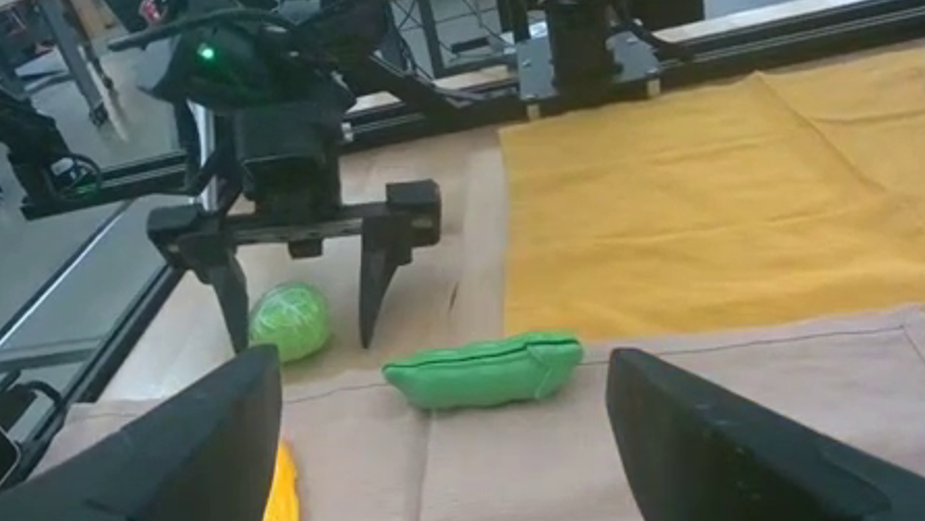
the green cabbage-like toy at 291,314 how wide
Measure in cm. Leave out the unit. -> 4.6
Tell me the distance from the viewpoint to the green cabbage-like toy at 291,314. Measure in cm. Leave out the unit. -> 39.6
